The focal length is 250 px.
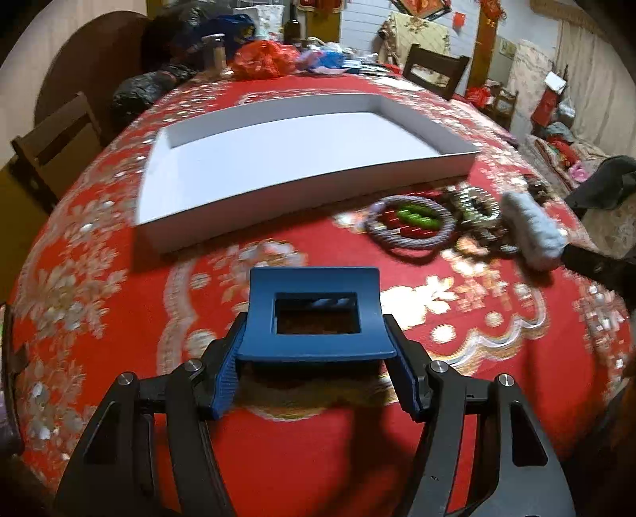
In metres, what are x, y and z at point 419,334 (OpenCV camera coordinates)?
(0.060, 0.042, 0.125)

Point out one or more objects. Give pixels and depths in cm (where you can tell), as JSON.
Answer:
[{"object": "twisty hair ring", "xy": [410, 223]}, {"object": "blue hair clip", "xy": [316, 314], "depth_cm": 13.2}, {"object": "white box", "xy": [278, 159], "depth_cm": 23.1}]

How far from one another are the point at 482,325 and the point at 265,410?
0.450 ft

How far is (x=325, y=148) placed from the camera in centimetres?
24.8

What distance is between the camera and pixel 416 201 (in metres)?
0.173

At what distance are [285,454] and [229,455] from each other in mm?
27

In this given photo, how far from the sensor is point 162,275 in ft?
0.476

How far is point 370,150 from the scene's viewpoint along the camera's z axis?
25.0 centimetres

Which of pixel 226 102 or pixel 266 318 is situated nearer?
pixel 266 318

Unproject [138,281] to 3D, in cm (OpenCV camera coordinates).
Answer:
(-12.4, 1.5, 14.1)

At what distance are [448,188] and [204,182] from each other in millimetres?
243

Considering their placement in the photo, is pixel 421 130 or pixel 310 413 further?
pixel 421 130

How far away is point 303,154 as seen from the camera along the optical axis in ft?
0.781

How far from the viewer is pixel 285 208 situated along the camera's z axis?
16.9 cm

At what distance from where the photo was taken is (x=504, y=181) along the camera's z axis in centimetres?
24.7

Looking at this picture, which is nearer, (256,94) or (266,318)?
(266,318)

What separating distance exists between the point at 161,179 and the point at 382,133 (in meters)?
0.274

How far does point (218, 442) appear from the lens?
8.7cm
